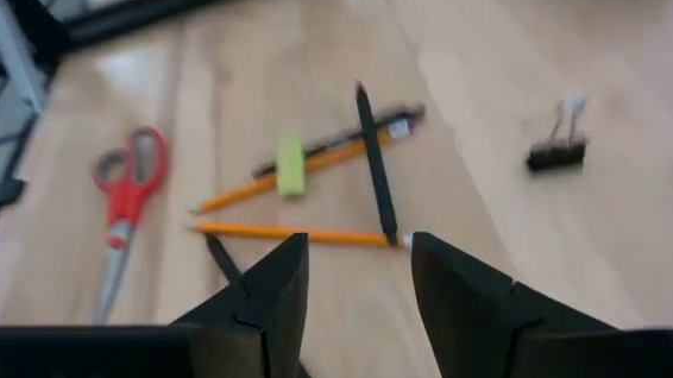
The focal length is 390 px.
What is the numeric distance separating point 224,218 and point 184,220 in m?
0.035

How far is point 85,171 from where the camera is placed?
361 millimetres

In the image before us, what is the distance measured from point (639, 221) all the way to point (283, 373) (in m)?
0.243

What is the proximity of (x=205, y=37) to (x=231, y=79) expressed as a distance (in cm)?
9.7

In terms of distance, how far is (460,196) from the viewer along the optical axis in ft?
0.858

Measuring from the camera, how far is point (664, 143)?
0.824 ft

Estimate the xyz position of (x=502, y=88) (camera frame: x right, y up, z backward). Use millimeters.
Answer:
(130, 79, -304)

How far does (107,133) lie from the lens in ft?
1.264

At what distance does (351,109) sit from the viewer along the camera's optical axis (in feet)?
1.074

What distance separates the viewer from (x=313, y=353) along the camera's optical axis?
0.227m

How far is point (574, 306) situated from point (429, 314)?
0.536 feet

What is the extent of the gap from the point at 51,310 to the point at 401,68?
1.128ft

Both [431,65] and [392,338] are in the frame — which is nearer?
[392,338]

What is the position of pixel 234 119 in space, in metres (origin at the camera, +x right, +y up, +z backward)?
(-0.095, 0.065, -0.354)

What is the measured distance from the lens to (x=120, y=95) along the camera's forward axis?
0.418 meters

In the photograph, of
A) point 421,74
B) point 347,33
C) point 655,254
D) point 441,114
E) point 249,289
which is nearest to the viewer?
point 249,289

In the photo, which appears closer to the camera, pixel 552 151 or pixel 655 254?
pixel 655 254

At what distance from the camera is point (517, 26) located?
0.338 m

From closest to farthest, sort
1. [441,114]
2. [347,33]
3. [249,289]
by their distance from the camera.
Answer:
[249,289]
[441,114]
[347,33]

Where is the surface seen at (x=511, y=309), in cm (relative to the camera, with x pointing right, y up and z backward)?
(2.9, -2.0, -6.4)

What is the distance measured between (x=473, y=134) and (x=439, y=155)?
0.030 m

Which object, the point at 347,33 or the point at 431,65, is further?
the point at 347,33

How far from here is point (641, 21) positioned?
30.9cm
